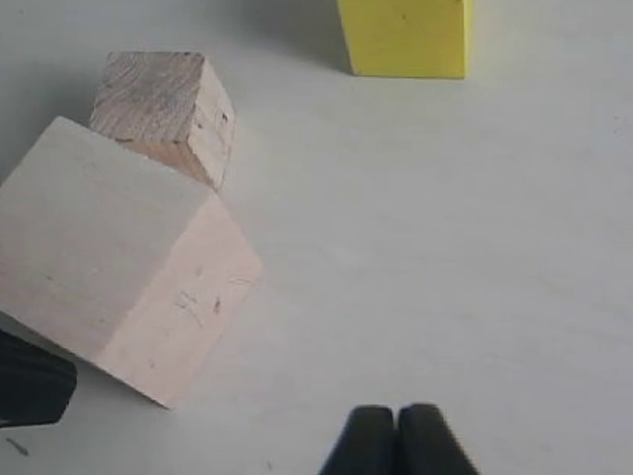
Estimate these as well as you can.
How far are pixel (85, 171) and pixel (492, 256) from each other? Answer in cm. 18.2 cm
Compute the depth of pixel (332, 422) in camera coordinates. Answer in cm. 34.0 cm
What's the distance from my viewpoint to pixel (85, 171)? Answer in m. 0.320 m
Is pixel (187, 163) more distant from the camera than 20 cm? Yes
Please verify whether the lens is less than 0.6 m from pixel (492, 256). Yes
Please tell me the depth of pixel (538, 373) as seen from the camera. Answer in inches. 13.0 in
